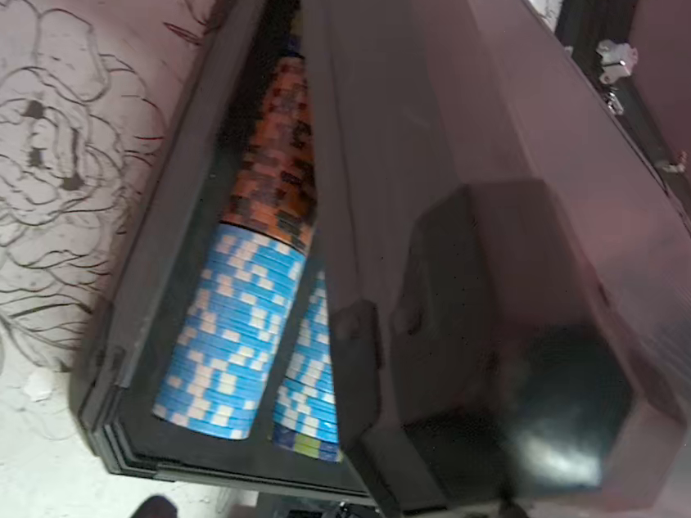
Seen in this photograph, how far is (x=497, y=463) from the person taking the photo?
0.09 m

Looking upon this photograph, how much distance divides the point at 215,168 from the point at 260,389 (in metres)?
0.08

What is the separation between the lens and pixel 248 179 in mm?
206

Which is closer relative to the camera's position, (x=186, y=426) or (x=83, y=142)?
(x=186, y=426)

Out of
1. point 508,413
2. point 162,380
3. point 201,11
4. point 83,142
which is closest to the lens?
point 508,413

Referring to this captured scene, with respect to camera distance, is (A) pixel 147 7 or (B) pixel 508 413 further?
(A) pixel 147 7

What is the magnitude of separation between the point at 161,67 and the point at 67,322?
0.354ft

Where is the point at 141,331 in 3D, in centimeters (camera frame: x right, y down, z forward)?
(-7.1, 2.3, 19.0)

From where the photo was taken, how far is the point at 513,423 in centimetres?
8.8

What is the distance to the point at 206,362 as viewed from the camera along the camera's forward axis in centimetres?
19.6

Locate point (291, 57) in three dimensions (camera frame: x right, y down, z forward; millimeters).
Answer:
(-22, -75, 213)

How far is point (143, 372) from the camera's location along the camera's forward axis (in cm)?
19.1

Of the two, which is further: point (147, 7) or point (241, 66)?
point (147, 7)

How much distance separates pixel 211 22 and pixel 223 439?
161 mm

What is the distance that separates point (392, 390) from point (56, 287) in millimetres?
170

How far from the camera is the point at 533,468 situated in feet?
0.29

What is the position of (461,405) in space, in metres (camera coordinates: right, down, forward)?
(0.018, 0.021, 0.089)

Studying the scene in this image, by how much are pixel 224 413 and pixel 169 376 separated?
0.90 inches

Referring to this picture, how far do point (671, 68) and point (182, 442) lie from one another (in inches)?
18.48

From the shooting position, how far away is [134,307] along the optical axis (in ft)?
0.65

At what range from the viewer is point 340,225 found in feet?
0.41

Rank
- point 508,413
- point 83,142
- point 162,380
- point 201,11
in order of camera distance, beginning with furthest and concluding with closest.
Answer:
point 201,11, point 83,142, point 162,380, point 508,413

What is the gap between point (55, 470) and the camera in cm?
22.5
